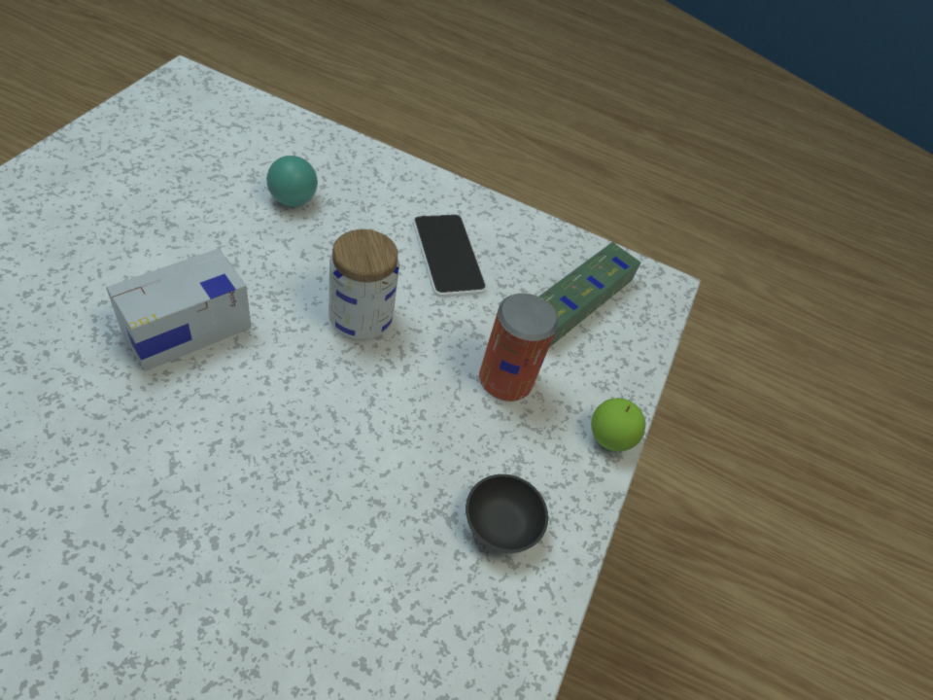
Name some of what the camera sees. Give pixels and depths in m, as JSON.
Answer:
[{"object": "phone", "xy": [449, 256], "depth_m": 0.943}, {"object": "jar", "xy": [362, 284], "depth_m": 0.766}]

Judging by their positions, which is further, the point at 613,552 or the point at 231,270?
the point at 613,552

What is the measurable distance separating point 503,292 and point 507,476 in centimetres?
28.9

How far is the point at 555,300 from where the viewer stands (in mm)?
883

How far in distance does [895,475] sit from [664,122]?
1.460 metres

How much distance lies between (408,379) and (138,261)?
1.199 ft

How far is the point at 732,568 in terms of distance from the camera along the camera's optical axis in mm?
1523

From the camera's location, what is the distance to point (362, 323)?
813 mm

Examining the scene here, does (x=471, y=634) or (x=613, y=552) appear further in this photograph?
(x=613, y=552)

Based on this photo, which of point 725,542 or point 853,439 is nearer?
point 725,542

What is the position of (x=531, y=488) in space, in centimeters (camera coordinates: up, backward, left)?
(-14.3, -72.6, -6.7)

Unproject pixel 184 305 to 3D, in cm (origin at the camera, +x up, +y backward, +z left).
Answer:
(4.6, -73.9, 29.6)

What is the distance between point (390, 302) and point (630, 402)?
29.4cm

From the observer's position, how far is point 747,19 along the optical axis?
3009mm

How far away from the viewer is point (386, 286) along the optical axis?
0.779 metres

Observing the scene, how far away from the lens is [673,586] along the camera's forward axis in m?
1.475

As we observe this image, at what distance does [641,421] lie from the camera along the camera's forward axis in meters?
0.775

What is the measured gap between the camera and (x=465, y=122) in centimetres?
238.1
